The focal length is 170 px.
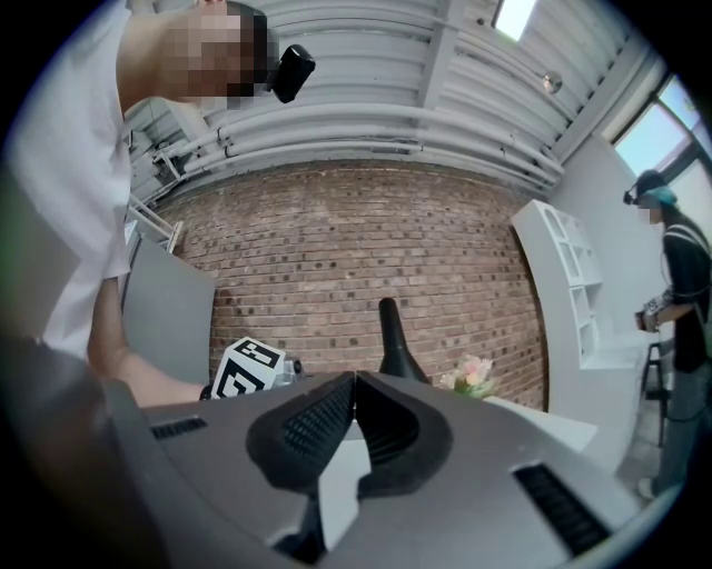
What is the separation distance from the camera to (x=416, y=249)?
95.4cm

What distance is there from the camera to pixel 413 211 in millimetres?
1039

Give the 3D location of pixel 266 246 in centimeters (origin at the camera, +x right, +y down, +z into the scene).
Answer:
(-54.3, -23.9, 92.9)

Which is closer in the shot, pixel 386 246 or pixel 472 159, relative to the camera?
pixel 386 246

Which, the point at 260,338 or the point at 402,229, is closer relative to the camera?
the point at 260,338

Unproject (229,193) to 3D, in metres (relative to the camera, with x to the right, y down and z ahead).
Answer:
(-1.028, -0.746, 1.071)

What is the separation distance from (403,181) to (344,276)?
2.882ft

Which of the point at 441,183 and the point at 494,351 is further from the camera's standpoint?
the point at 441,183

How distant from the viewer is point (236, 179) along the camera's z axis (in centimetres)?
112.7

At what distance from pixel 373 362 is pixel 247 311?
2.332 ft

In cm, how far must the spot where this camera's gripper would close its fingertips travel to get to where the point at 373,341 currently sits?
73.1

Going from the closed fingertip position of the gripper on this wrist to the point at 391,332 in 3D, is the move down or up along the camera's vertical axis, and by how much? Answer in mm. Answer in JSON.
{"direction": "down", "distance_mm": 42}

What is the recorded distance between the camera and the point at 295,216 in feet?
3.269

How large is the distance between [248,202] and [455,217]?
1498 mm

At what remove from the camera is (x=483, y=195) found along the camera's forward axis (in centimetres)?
115.5

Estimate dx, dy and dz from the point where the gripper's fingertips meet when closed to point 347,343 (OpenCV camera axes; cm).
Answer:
(-3.7, 22.9, 68.3)

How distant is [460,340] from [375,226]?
2.691 feet

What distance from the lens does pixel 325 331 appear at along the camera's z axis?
80.2cm

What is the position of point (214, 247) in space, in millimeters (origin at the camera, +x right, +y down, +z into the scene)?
(-964, -262, 924)

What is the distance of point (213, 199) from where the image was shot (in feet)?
3.481

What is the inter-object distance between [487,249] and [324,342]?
3.971 ft

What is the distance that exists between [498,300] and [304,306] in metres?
1.171

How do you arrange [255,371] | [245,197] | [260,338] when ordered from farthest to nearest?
[245,197]
[260,338]
[255,371]

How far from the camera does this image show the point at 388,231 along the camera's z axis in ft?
3.218

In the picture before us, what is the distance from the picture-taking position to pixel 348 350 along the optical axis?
0.781 m

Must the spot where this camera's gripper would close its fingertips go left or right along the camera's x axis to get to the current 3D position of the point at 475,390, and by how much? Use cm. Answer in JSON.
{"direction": "right", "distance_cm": 35.8}

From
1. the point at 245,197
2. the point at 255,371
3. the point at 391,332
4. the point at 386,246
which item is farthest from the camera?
the point at 245,197
